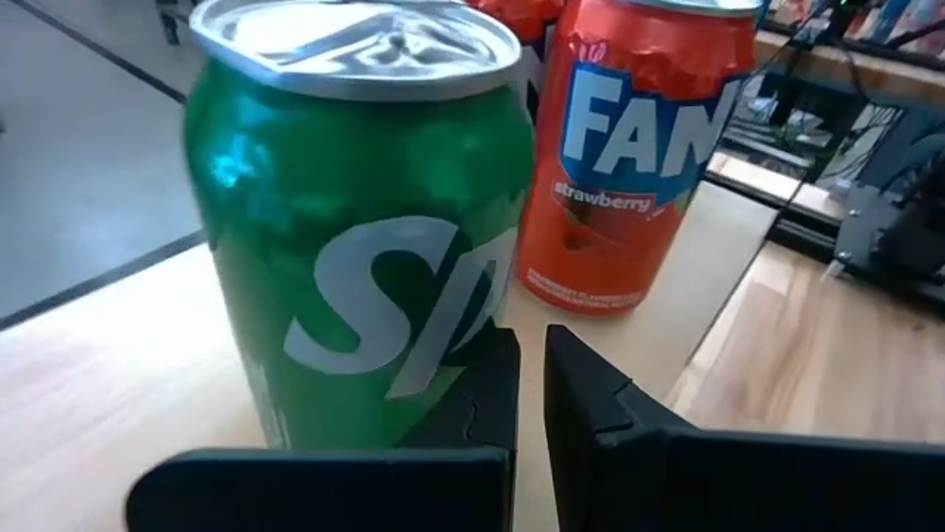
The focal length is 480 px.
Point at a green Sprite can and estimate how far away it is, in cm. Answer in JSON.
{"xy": [362, 222], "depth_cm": 7.5}
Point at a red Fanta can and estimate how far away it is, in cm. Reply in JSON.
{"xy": [635, 148], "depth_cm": 14.9}
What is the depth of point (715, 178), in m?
0.61
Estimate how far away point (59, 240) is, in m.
1.56
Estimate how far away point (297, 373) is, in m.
0.10
